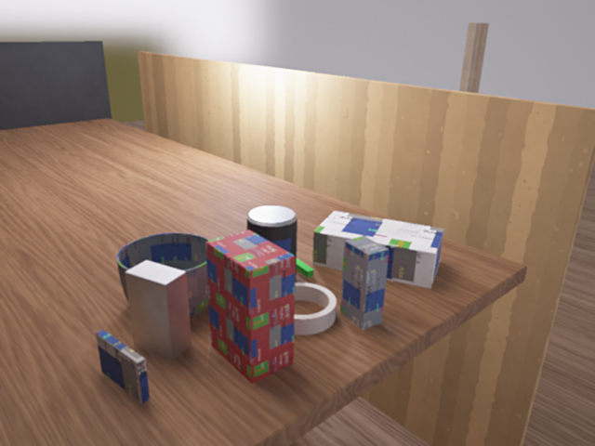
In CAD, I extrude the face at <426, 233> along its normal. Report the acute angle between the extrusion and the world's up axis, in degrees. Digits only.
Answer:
0
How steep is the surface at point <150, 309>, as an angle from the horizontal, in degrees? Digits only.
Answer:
90
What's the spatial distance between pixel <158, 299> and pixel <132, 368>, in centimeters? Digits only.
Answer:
8.1
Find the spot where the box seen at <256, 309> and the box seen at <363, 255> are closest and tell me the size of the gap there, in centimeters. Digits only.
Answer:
11.4
